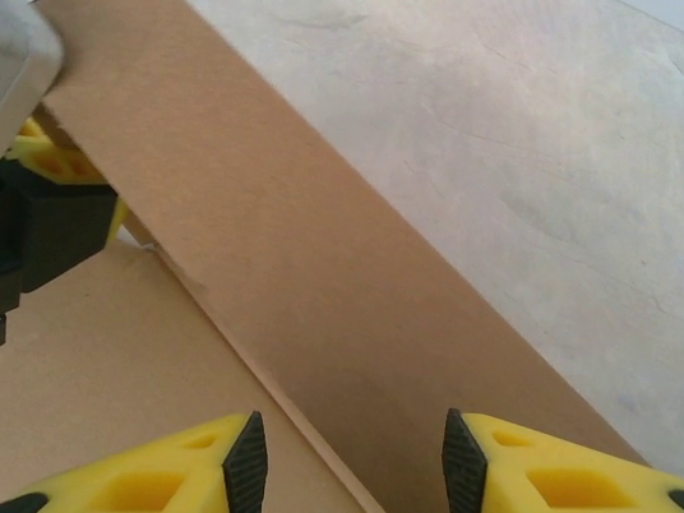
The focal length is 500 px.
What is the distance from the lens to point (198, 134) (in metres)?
0.14

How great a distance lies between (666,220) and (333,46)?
0.769ft

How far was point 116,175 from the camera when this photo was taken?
13.1 cm

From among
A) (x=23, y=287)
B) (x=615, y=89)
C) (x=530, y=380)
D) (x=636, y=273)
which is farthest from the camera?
(x=615, y=89)

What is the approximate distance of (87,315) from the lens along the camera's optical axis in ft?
0.89

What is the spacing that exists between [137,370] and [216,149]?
17.1cm

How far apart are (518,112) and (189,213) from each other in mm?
254

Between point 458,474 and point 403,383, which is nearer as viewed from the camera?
point 458,474

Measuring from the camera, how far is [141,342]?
267mm

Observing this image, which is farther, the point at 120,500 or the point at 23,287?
the point at 23,287

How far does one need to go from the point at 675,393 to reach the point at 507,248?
0.383ft

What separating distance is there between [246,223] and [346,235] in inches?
1.03

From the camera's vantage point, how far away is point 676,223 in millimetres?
295

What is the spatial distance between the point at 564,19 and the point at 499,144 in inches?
4.48

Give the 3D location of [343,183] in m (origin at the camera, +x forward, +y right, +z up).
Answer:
(0.136, 0.001, 0.020)

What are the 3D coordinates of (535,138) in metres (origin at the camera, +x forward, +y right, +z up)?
(0.312, 0.121, 0.074)

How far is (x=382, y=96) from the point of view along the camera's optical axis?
319 millimetres

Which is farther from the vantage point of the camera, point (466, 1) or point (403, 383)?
point (466, 1)

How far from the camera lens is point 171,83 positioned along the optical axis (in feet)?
0.46

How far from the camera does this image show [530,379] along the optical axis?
123mm

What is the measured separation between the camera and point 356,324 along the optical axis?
5.01 inches

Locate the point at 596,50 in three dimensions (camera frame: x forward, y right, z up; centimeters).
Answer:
(33.3, 17.2, 14.0)

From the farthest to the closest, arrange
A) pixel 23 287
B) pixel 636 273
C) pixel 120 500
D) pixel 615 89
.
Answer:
1. pixel 615 89
2. pixel 636 273
3. pixel 23 287
4. pixel 120 500
